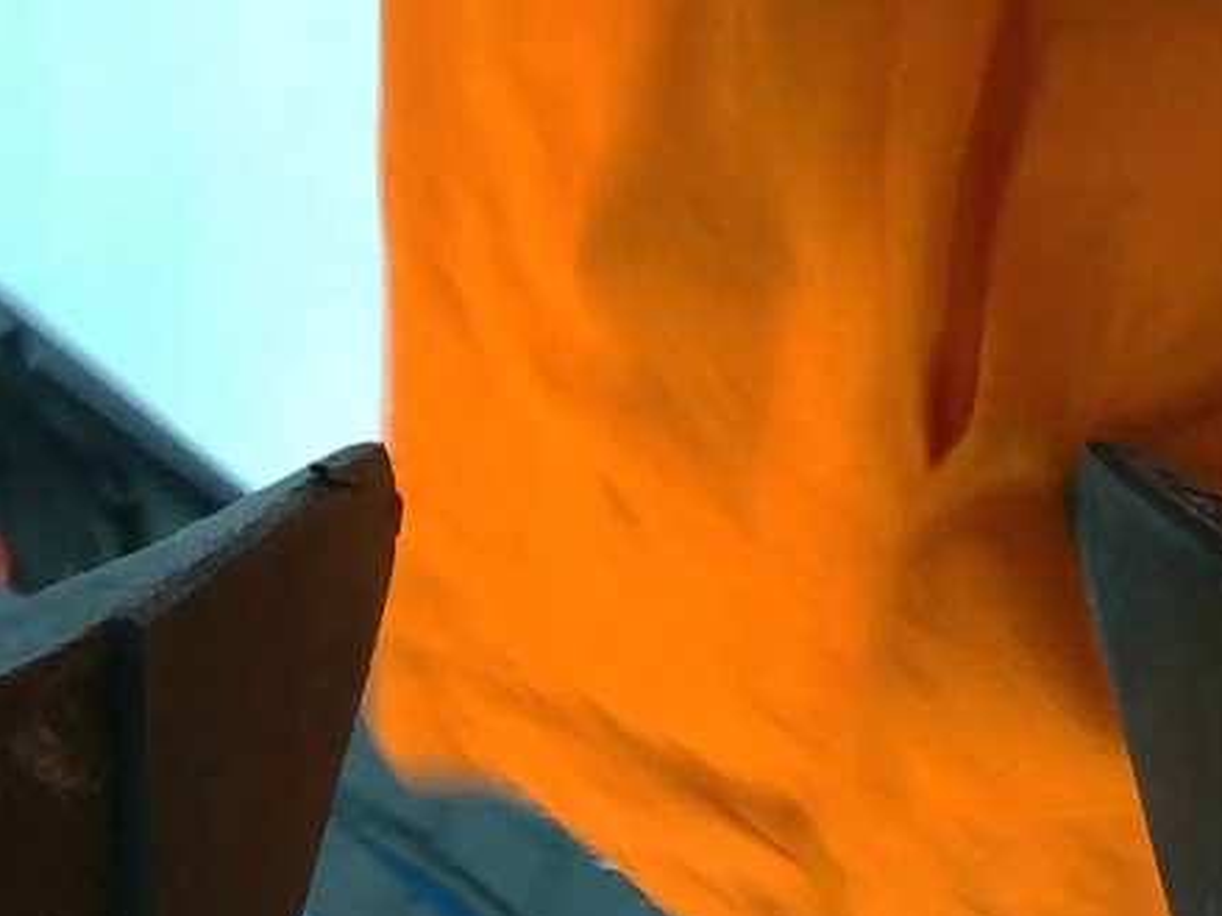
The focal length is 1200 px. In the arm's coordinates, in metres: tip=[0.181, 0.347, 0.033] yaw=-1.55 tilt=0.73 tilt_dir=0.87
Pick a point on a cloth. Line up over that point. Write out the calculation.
Cloth: pixel (716, 282)
Where the gripper would land: (793, 418)
Error right in the image ≈ -0.013 m
Error up in the image ≈ 0.016 m
Image right, in the arm's axes = (cos(yaw), sin(yaw)) = (cos(-1.55), sin(-1.55)) = (0.021, -1.000)
Image up, in the arm's axes = (-sin(yaw), cos(yaw)) = (1.000, 0.021)
Move = error right × image right + error up × image up = -0.013 × (0.021, -1.000) + 0.016 × (1.000, 0.021) = (0.016, 0.013) m
Goal = tip + move = (0.181, 0.347) + (0.016, 0.013) = (0.197, 0.360) m
Distance to move = √(0.016² + 0.013²) = 0.021 m
Lined up before the move (within 0.02 m)? 0.021 ≥ 0.02, so no
